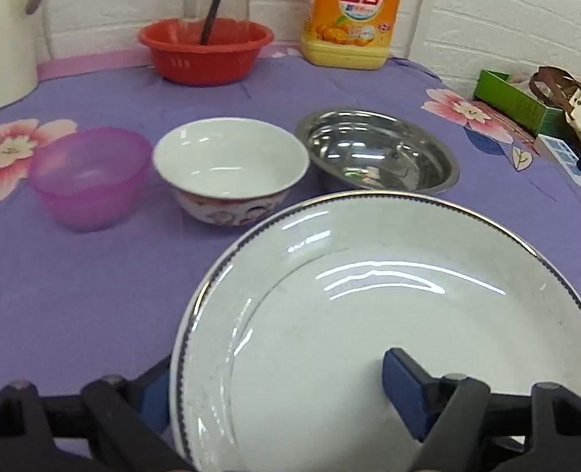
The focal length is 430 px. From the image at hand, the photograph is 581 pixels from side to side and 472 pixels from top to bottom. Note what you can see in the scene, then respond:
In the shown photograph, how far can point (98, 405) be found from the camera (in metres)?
0.079

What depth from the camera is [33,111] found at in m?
0.443

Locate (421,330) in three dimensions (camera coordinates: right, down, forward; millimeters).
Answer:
(56, 40, 173)

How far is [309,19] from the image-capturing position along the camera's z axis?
599 mm

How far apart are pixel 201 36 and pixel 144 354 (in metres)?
0.433

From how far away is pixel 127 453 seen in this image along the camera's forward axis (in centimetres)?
6.4

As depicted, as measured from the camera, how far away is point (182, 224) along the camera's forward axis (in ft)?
1.038

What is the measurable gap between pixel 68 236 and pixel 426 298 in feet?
0.834

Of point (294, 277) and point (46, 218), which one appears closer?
point (294, 277)

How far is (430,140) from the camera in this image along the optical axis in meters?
0.381

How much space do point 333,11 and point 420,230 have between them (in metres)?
0.509

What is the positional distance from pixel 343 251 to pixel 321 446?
82 millimetres

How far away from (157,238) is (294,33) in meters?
0.533

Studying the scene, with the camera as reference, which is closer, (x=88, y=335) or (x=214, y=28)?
(x=88, y=335)

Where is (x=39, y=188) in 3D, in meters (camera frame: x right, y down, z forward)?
(-0.184, -0.037, 0.272)

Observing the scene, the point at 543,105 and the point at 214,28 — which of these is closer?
the point at 214,28

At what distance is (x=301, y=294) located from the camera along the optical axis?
0.556 feet

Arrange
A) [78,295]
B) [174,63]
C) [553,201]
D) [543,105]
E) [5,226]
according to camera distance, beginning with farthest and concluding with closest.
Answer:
[543,105] → [174,63] → [553,201] → [5,226] → [78,295]

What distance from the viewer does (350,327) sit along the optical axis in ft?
0.553

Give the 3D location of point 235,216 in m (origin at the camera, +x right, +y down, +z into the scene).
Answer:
(-0.037, -0.014, 0.288)

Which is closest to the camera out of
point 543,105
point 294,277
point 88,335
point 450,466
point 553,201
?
point 450,466

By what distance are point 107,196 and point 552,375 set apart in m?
0.284

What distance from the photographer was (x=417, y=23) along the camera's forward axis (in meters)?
0.736
